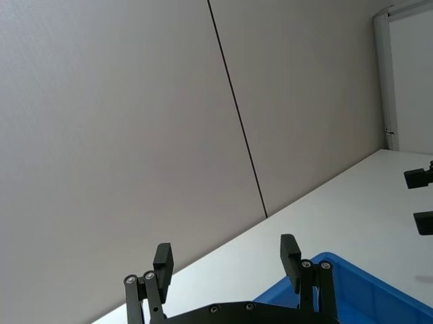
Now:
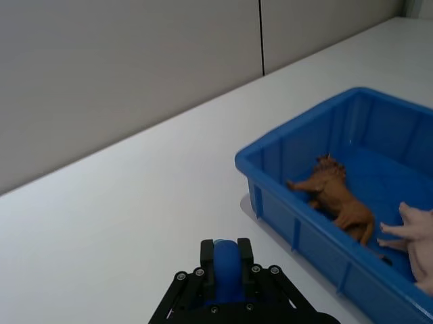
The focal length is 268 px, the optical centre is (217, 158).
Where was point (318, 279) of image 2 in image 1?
out of view
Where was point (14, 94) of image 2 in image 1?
[68, 266]
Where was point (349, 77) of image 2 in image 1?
[338, 218]
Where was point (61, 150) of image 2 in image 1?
[96, 304]
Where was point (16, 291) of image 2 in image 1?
out of view
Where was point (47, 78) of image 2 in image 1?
[92, 251]
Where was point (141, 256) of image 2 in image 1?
out of view
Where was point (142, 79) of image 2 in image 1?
[162, 239]
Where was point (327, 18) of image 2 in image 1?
[316, 163]
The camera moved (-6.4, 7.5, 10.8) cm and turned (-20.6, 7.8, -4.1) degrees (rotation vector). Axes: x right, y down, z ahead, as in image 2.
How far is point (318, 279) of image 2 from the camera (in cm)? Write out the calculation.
In image 1: out of view, so can't triangulate
Estimated depth ≈ 21.0 cm
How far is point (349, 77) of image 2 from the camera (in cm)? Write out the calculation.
In image 1: (338, 218)
Lens distortion: small
With the camera's turn undone = (338, 218) rotated by (20.6, -7.8, 4.1) degrees = (293, 127)
Parallax in x = 293 − 349 = -56 px
Pixels from centre = 293 − 217 = 76 px
Depth = (focal length × move right − pixels from centre × move ahead) ÷ parallax = (268 × (-6.4) − 76 × 10.8) ÷ (-56) = (-1715.2 − 820.8) ÷ (-56) = -2536 ÷ (-56) = 45.3 cm
